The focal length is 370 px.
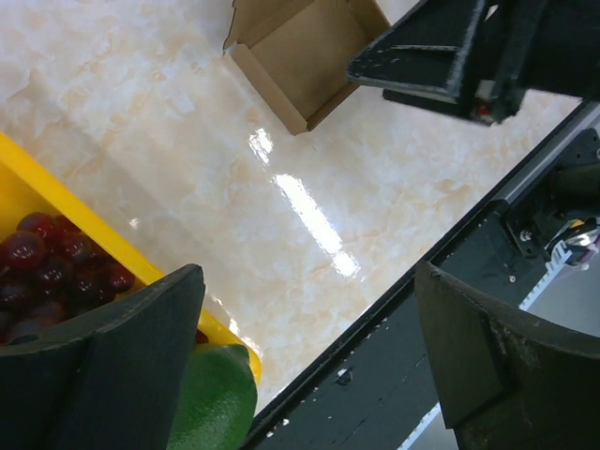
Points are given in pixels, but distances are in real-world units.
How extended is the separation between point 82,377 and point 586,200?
0.49 metres

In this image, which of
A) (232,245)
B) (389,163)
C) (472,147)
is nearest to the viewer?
(232,245)

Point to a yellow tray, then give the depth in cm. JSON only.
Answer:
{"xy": [56, 202], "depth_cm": 20.4}

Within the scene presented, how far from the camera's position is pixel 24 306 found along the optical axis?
19.1 centimetres

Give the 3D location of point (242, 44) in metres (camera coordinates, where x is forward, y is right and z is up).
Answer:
(0.283, -0.049, 0.141)

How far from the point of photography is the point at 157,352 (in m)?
0.10

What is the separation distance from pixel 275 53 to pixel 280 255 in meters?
0.17

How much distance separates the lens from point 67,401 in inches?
2.63

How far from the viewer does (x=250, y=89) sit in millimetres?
307

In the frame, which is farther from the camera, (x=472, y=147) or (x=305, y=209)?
(x=472, y=147)

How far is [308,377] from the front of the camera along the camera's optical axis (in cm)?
33.6

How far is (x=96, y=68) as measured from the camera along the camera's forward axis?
263 mm

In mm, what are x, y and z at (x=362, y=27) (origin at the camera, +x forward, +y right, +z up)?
(344, 54, 187)

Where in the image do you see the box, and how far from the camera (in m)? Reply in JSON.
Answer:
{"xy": [305, 56], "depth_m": 0.325}

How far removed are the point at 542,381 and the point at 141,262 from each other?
0.21 metres

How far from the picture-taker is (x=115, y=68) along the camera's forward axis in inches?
10.55

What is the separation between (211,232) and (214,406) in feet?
0.46

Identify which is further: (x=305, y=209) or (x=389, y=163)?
(x=389, y=163)

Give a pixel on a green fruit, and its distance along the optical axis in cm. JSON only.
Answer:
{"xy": [211, 397], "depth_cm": 19.4}

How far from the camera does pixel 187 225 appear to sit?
0.29 metres
